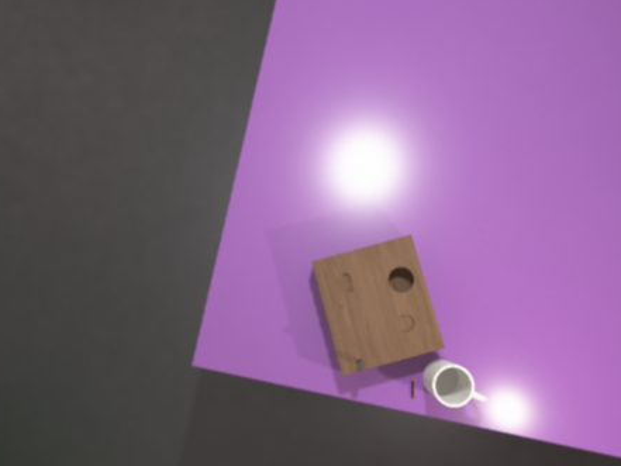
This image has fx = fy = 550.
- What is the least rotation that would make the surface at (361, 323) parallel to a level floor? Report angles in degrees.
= 0
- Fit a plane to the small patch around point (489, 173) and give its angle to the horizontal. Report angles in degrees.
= 0
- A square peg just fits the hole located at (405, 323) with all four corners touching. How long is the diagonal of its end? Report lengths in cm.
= 3
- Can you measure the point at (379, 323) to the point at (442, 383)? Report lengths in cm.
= 17
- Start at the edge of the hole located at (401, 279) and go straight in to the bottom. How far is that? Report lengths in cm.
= 4
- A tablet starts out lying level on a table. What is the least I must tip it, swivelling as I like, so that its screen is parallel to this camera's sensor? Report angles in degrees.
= 9
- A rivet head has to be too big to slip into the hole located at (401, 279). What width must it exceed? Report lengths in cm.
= 5
